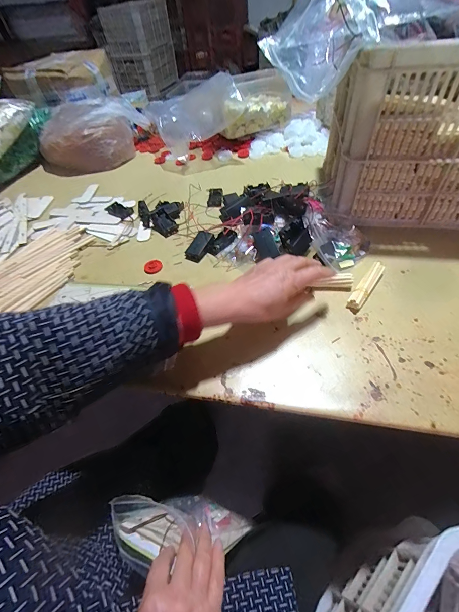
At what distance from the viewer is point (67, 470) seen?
1.659ft

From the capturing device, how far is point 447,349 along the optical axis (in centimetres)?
38.0

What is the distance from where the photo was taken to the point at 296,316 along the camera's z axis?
1.411ft

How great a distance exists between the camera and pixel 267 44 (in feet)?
1.55

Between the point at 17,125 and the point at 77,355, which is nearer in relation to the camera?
the point at 77,355

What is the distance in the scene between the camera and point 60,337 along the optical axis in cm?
27.4

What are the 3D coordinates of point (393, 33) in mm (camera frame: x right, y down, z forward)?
(223, -370, 392)

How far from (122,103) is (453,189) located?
0.83 meters

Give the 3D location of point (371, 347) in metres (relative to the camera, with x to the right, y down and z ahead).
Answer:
(0.192, 0.056, 0.392)

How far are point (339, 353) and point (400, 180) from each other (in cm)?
32.5

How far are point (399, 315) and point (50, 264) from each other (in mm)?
600

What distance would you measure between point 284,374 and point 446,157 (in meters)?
0.42

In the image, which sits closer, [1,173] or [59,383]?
[59,383]

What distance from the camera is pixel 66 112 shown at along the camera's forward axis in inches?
31.22

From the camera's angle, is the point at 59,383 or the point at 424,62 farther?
the point at 424,62

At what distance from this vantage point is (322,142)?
0.79 m

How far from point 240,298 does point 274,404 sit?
0.14 meters

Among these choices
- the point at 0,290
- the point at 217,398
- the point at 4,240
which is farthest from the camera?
the point at 4,240

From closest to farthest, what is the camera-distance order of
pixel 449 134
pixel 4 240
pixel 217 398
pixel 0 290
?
pixel 217 398, pixel 449 134, pixel 0 290, pixel 4 240

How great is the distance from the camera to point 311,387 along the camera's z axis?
359 mm

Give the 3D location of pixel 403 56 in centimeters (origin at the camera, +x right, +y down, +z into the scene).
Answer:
(22.4, -32.0, 37.1)

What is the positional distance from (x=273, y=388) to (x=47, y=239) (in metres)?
0.54

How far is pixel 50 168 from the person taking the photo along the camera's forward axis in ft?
2.72
